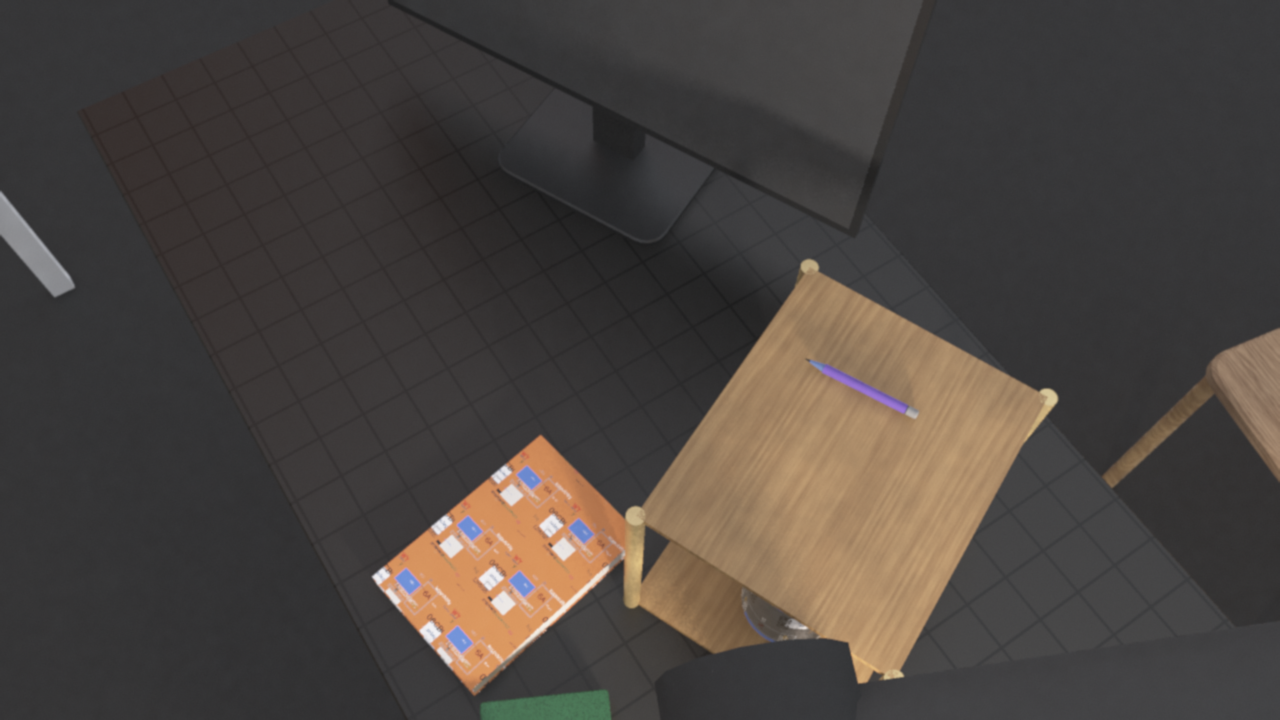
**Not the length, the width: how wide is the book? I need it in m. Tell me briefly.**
0.146 m

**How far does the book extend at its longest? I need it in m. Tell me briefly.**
Somewhere around 0.207 m.

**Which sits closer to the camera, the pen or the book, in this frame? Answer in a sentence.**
The pen is the nearer one.

